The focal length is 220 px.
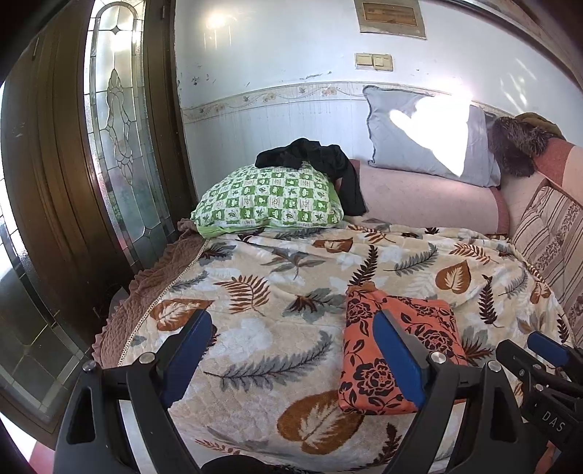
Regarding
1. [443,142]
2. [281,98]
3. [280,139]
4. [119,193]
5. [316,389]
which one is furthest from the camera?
[280,139]

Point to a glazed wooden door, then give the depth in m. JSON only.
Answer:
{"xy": [117, 146], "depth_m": 0.686}

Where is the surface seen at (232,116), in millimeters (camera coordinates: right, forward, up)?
(-310, 1015, 718)

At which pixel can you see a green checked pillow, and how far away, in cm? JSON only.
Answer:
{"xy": [266, 201], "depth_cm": 70.1}

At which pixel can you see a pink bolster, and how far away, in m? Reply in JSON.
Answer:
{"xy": [419, 197], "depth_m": 0.717}

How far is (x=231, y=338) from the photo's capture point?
16.52 inches

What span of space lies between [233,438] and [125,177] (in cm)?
105.6

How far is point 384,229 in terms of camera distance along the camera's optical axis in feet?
2.459

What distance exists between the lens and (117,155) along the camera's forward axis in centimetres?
70.3

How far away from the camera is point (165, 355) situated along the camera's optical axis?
72 mm

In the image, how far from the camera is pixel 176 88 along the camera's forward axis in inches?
34.41

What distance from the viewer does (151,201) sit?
0.951 meters

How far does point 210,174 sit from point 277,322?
43.37 inches

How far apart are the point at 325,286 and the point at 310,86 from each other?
90.5 centimetres

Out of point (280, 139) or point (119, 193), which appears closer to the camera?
point (119, 193)

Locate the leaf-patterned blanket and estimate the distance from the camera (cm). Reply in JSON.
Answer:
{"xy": [277, 277], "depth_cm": 58.1}

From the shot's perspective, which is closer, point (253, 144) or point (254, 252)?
point (254, 252)

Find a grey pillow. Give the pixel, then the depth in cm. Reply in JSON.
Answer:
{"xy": [426, 142], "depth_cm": 71.0}

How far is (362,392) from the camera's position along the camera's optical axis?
258 mm

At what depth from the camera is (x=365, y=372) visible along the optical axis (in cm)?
28.0

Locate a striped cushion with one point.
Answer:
(547, 233)

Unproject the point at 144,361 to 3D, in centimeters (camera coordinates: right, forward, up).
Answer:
(-5.7, 6.6, -4.3)

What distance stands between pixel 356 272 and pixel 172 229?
3.328 feet
